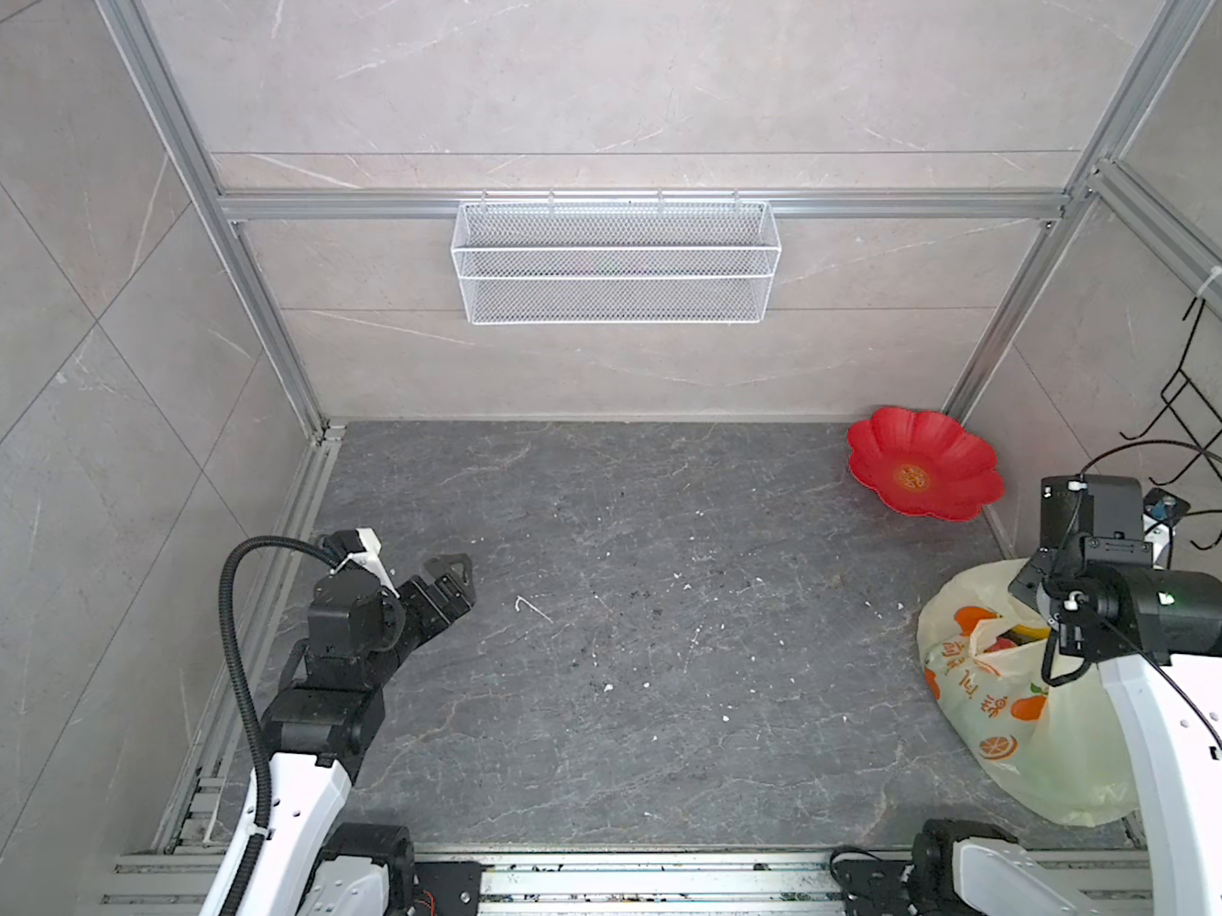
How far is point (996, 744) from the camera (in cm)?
81.1
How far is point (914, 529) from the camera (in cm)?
108.7
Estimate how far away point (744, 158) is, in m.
0.90
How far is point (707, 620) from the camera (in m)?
0.98
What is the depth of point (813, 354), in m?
1.16
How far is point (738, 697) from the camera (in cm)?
90.6
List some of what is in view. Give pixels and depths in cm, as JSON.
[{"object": "red flower-shaped plastic bowl", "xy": [919, 463], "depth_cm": 116.8}, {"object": "white wire mesh basket", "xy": [656, 270], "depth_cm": 95.7}]
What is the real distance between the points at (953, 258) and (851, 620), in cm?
57.3
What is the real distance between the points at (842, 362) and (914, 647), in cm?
49.8
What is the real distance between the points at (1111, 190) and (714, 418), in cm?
65.2
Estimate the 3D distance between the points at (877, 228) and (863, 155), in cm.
12.0
